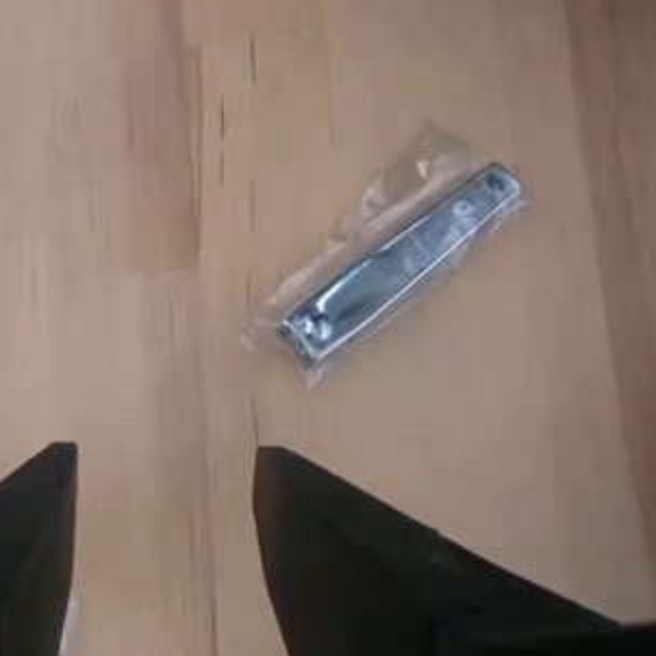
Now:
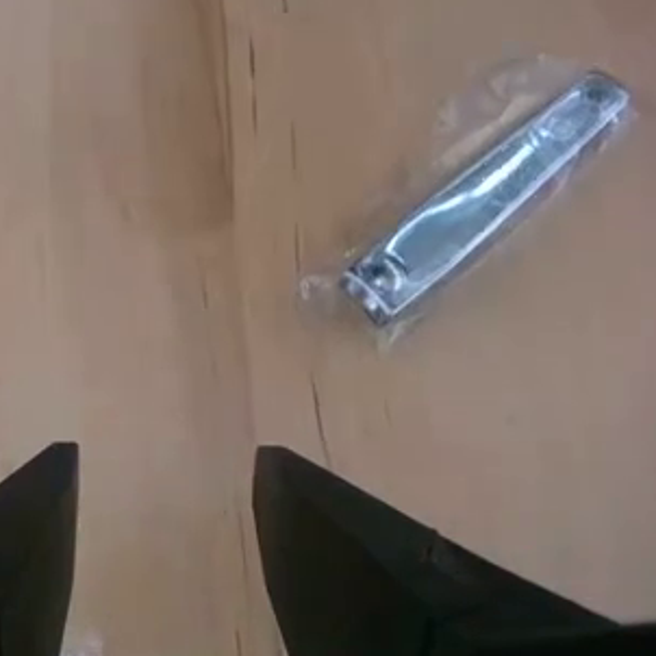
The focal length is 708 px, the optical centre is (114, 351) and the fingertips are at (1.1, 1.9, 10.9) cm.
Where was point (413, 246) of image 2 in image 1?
[339, 303]
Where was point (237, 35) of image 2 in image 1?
[211, 95]
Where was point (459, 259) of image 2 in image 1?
[374, 316]
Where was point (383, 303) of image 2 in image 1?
[311, 349]
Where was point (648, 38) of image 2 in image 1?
[542, 136]
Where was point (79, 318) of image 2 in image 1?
[67, 338]
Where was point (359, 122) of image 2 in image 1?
[306, 187]
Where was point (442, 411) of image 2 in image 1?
[351, 436]
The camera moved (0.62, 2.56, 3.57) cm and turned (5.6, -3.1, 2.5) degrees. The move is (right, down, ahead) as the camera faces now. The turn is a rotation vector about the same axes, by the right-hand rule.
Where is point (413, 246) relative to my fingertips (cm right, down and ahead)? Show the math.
Match in image 1: (339, 303)
Lens distortion: small
Without the rotation = (339, 303) rotated by (-5.6, 3.1, -2.5) degrees = (380, 361)
Parallax in y = 361 - 246 = 115 px
Pixels from centre = 361 - 351 = 10 px
Depth = (focal length · move down - pixels from centre · move ahead) / parallax = (708 · 2.56 - 10 · 3.57) / 115 = (1812.48 - 35.7) / 115 = 1776.78 / 115 = 15.5 cm
Right of the camera = (x - centre x) · depth / focal length = (413 - 114) · 15.5 / 708 = 6.5 cm
Down from the camera = (y - centre y) · depth / focal length = (246 - 351) · 15.5 / 708 = -2.3 cm
From the fingertips = (right, down, depth) - fingertips = (6.5, -2.3, 15.5) - (1.1, 1.9, 10.9) = (5.4, -4.2, 4.6) cm
Between the fingers? no
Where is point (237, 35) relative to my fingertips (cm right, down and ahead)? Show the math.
Match in image 1: (211, 95)
Lens distortion: small
Without the rotation = (211, 95) rotated by (-5.6, 3.1, -2.5) degrees = (237, 164)
Parallax in y = 164 - 35 = 129 px
Pixels from centre = 164 - 351 = -187 px
Depth = (focal length · move down - pixels from centre · move ahead) / parallax = (708 · 2.56 - (-187) · 3.57) / 129 = (1812.48 - (-667.59)) / 129 = 2480.07 / 129 = 19.2 cm
Right of the camera = (x - centre x) · depth / focal length = (237 - 114) · 19.2 / 708 = 3.3 cm
Down from the camera = (y - centre y) · depth / focal length = (35 - 351) · 19.2 / 708 = -8.6 cm
From the fingertips = (right, down, depth) - fingertips = (3.3, -8.6, 19.2) - (1.1, 1.9, 10.9) = (2.2, -10.5, 8.3) cm
Between the fingers? no
